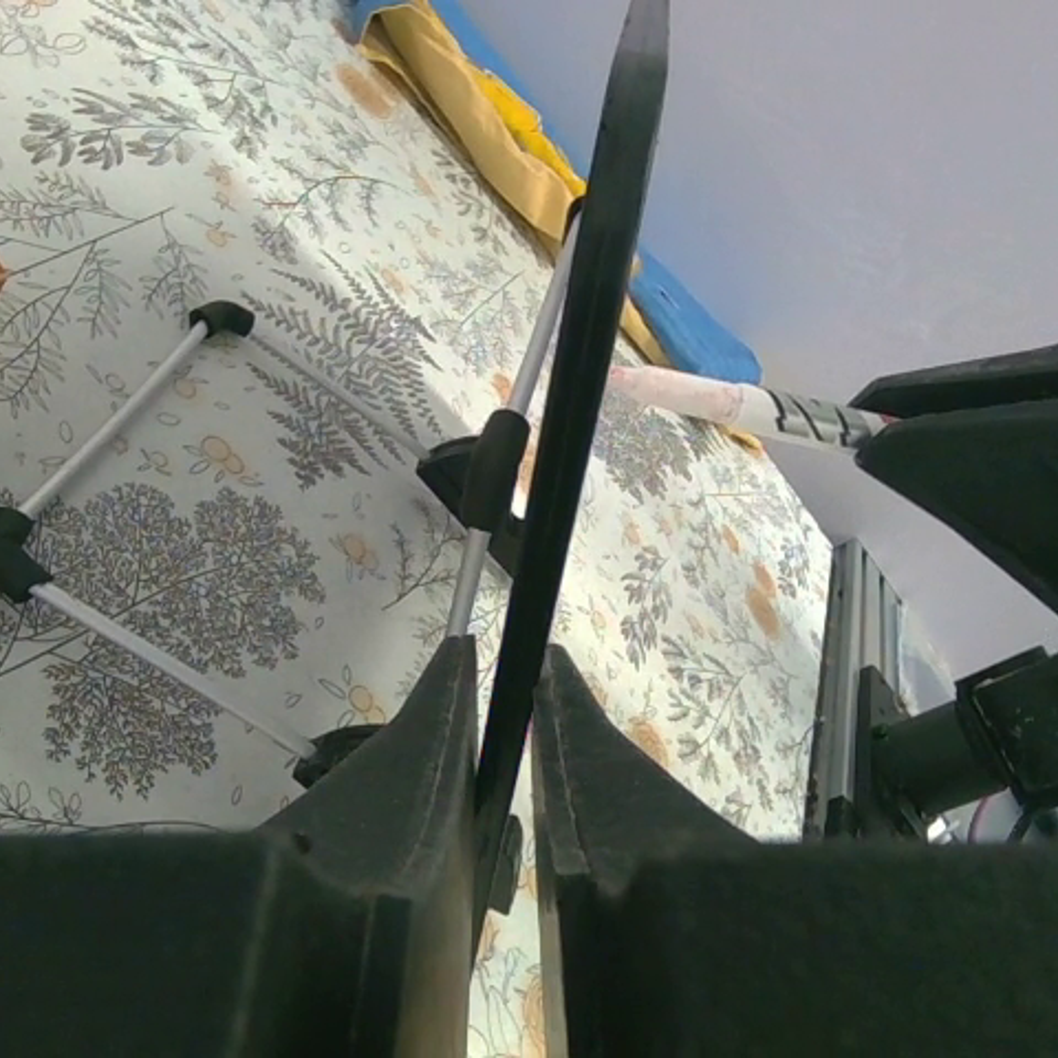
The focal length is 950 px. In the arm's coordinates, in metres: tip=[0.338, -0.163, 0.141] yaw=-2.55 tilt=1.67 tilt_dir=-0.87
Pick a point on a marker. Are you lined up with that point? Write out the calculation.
Marker: at (783, 417)
Spot straight below the gripper: (102, 933)
Error right in the picture ≈ 0.040 m
Error up in the picture ≈ 0.067 m
Picture right, in the arm's axes = (cos(yaw), sin(yaw)) = (cos(-2.55), sin(-2.55)) = (-0.830, -0.558)
Picture up, in the arm's axes = (-sin(yaw), cos(yaw)) = (0.558, -0.830)
Move = error right · picture right + error up · picture up = 0.040 · (-0.830, -0.558) + 0.067 · (0.558, -0.830) = (0.004, -0.078) m
Target = tip + move = (0.338, -0.163) + (0.004, -0.078) = (0.342, -0.241) m
Length of the move = √(0.004² + (-0.078)²) = 0.078 m
Lined up (within 0.02 m)? 0.078 ≥ 0.02, so no
